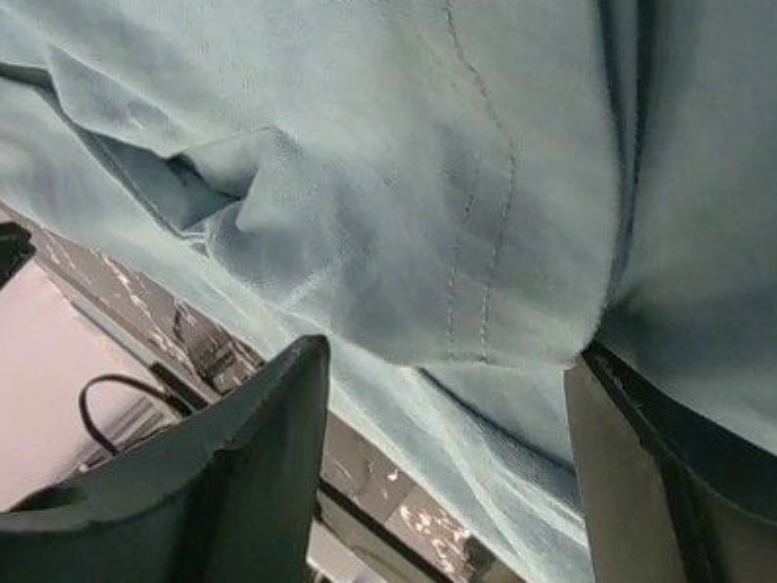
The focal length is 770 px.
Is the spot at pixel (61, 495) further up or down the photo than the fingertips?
The spot at pixel (61, 495) is further down in the photo.
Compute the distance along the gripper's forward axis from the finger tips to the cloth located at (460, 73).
Moving straight along its axis, the tool tip reaches the level of the cloth located at (460, 73) after 1.3 centimeters.
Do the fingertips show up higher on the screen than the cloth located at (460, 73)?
No.
